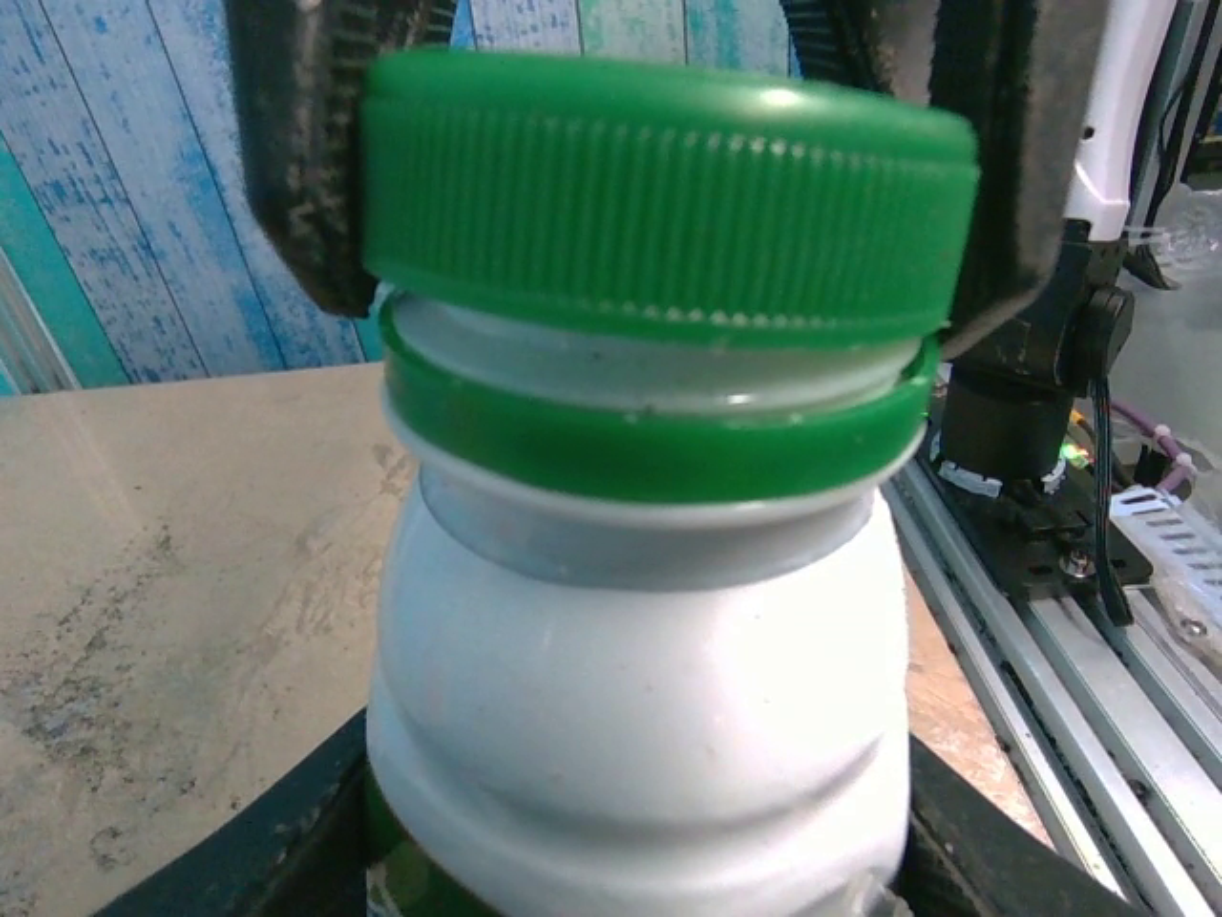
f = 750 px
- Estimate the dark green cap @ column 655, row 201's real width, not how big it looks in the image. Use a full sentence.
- The breadth of the dark green cap @ column 655, row 201 is about 1.4 centimetres.
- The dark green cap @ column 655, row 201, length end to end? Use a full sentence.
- The longest visible dimension of the dark green cap @ column 655, row 201 is 3.9 centimetres.
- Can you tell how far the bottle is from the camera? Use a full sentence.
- Relative to the camera, the bottle sits at a depth of 4.2 centimetres.
